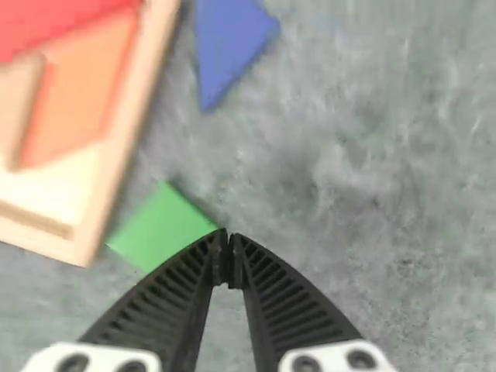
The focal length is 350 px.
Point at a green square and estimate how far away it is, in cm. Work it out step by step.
Pixel: (167, 222)
Endpoints: (135, 265), (190, 203)
Span in the image = √((190 − 135)² + (265 − 203)²) = 83 px
Physical span ≈ 3.4 cm
Depth = focal length × physical span / span in the image = 350 × 3.4 / 83 = 14.3 cm
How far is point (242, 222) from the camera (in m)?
0.159
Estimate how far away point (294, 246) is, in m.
0.161
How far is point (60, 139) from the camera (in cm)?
14.2
